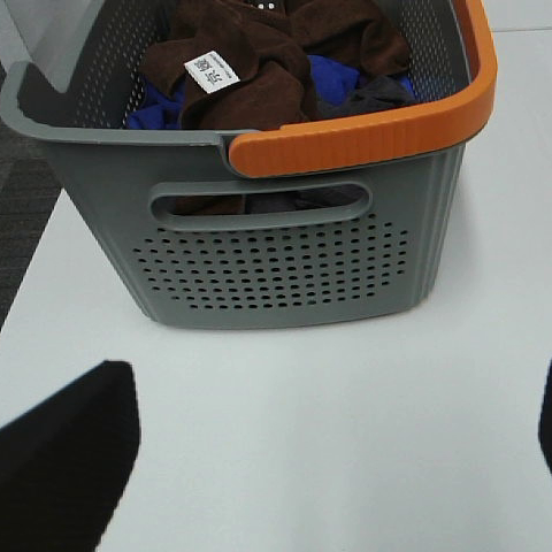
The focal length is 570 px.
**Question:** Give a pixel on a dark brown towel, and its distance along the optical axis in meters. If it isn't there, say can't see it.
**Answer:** 262,63, 0.44 m

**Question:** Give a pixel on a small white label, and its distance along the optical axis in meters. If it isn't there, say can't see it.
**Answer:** 212,71, 0.41 m

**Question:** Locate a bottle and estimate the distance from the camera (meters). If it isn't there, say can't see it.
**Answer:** can't see it

